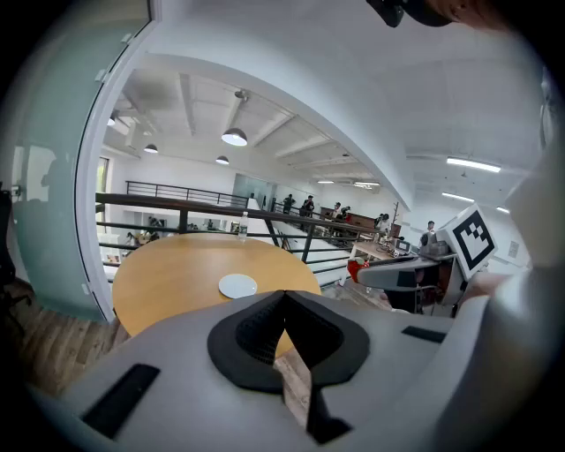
Q1. So how far is point 393,207 from point 352,210, in feet? Just the number.
A1. 6.4

Q2. So how far is point 254,143 from point 280,154, in feet? Just the number.
A2. 4.2

Q3. So how far is point 351,194 from point 221,124, in feet? Just the number.
A3. 21.8

